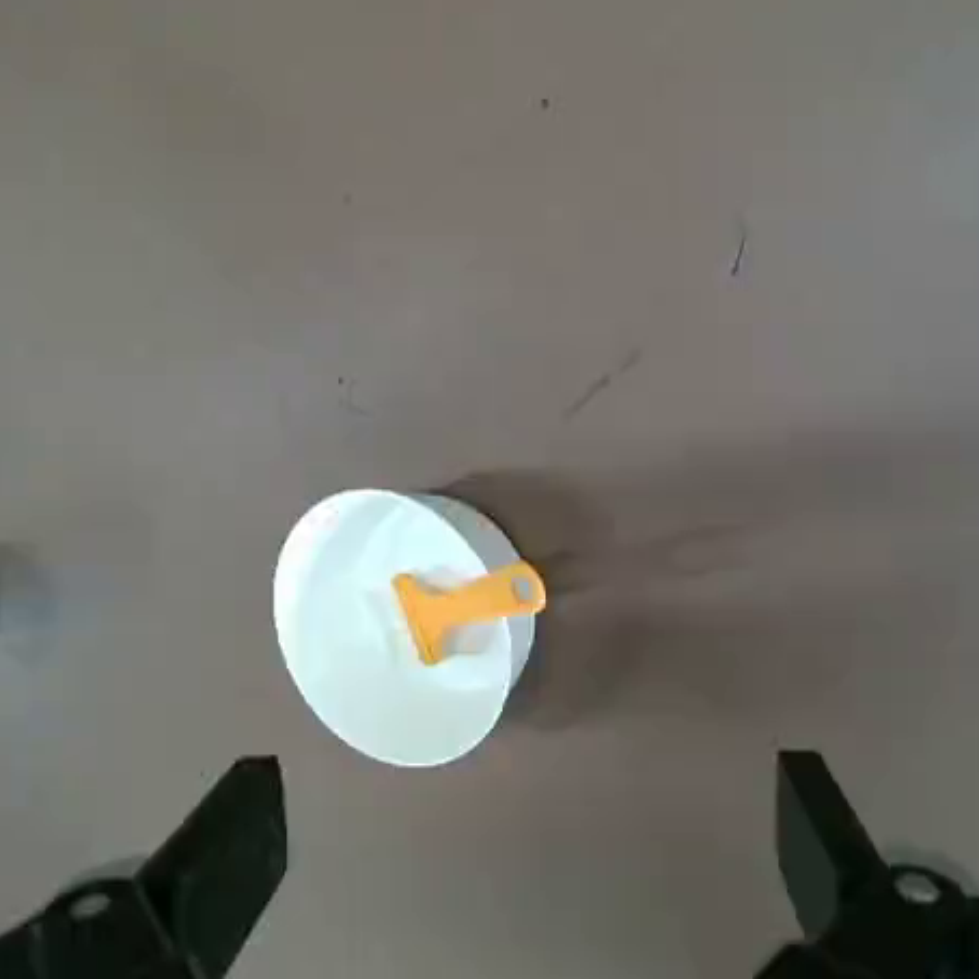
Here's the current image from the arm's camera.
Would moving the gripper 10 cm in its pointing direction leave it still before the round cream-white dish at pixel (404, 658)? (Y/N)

Y

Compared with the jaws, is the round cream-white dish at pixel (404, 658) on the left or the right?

left

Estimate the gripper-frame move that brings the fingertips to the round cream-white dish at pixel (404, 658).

left 7.6 cm, down 6.3 cm, forward 22.8 cm

